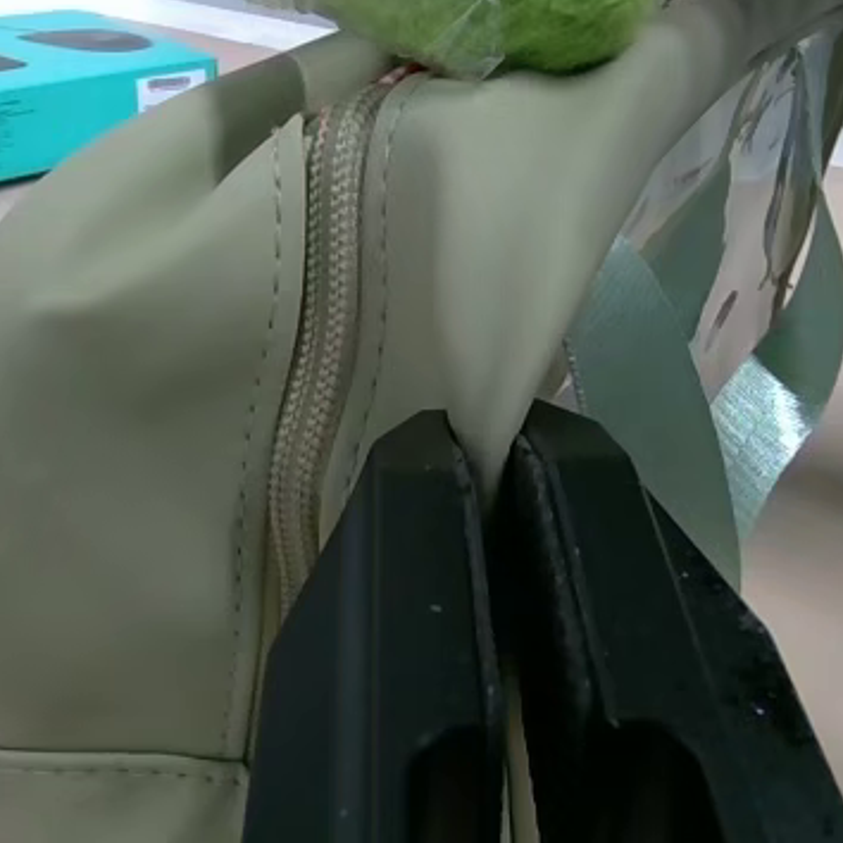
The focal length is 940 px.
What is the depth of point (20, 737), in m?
0.12
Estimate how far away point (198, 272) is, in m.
0.11
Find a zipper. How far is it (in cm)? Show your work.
Position in the image: (339, 136)
Opposite edges: (276, 580), (353, 96)
Size in the image = √((353 - 276)² + (580 - 96)²) = 490 px
Actual size ≈ 5.9 cm
Distance = focal length · actual size / size in the image = 940 · 5.9 / 490 = 11.3 cm
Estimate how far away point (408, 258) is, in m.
0.10
